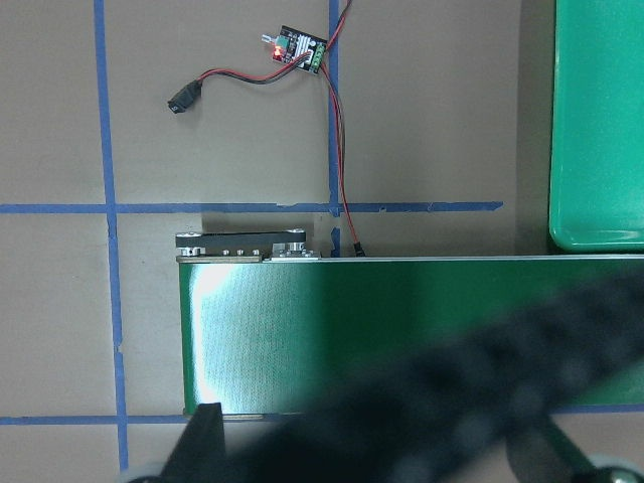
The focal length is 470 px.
[request] Depth to the spot at pixel (x=41, y=146), please. Use cm.
[reply] Estimated at 49.0 centimeters.
[request] Is the separation between the spot at pixel (x=164, y=201) and the camera under 30 centimeters? (yes/no)
[reply] no
[request] Let me know the depth of the spot at pixel (x=390, y=140). Use cm.
[reply] 50.2 centimeters or so.
[request] From the camera's point of view, is the spot at pixel (x=289, y=198) more than 100 centimeters away? (yes/no)
[reply] no
[request] Quick one: depth of the spot at pixel (x=156, y=373) (cm)?
[reply] It's roughly 52.2 centimeters from the lens.
